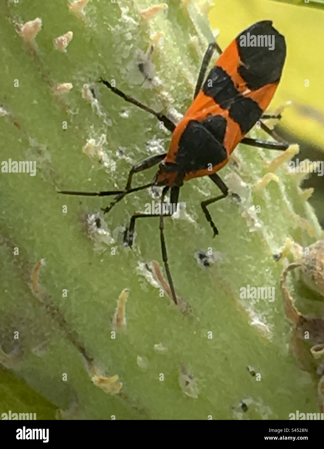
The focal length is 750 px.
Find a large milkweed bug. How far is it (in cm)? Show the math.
Position in the image: (212, 123)
Edges: (125, 240), (277, 31)
Apparent span = √((277 − 125)² + (240 − 31)²) = 258 px
True span ≈ 1.9 cm
Distance = focal length × true span ÷ apparent span = 750 × 1.9 ÷ 258 = 5.5 cm
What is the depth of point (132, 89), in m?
0.050
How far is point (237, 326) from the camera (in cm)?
5.1
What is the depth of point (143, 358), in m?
0.050
